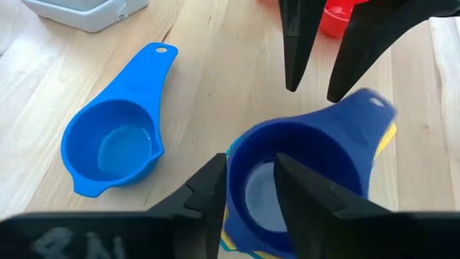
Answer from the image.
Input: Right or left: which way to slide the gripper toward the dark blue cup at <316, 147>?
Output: That's right.
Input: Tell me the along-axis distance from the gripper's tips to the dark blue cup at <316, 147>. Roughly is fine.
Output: 4 cm forward.
